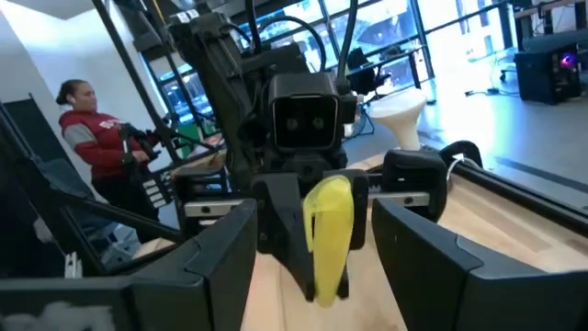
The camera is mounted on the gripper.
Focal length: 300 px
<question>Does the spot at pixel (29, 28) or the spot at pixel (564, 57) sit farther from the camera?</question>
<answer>the spot at pixel (29, 28)</answer>
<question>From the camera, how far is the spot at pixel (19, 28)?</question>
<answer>roughly 10.2 feet</answer>
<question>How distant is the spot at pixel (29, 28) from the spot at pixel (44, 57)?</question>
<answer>roughly 1.1 feet</answer>
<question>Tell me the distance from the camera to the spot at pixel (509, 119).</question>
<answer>roughly 9.5 feet</answer>
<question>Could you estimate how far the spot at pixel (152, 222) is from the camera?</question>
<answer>roughly 1.9 feet</answer>
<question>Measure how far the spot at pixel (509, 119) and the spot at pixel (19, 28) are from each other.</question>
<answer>roughly 16.7 feet</answer>
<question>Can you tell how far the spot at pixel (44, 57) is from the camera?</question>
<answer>roughly 10.6 feet</answer>
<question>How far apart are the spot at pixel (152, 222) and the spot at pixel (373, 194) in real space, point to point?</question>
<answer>roughly 1.7 feet</answer>
